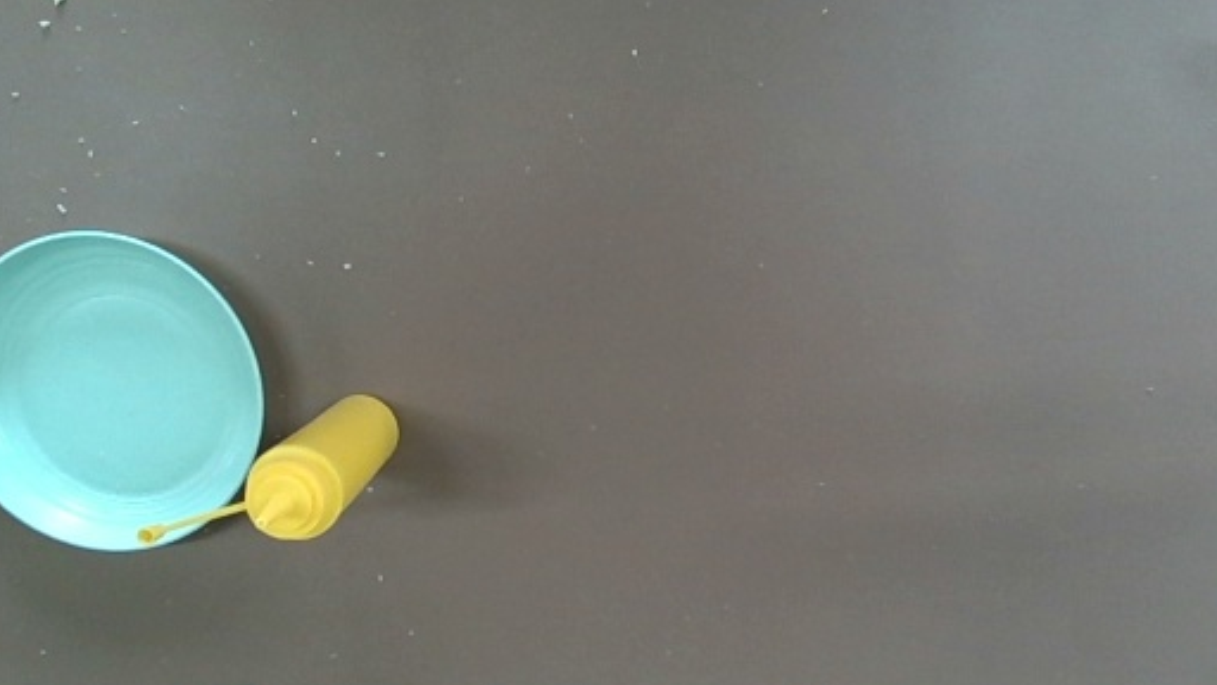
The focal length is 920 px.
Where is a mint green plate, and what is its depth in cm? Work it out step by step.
Location: (103, 391)
Endpoints: (25, 245), (169, 519)
Apparent span = √((169 − 25)² + (519 − 245)²) = 310 px
True span ≈ 18.6 cm
Distance from the camera = focal length × true span / apparent span = 920 × 18.6 / 310 = 55.2 cm
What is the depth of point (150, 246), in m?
0.538
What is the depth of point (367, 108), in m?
0.549
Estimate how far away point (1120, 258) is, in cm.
55.9
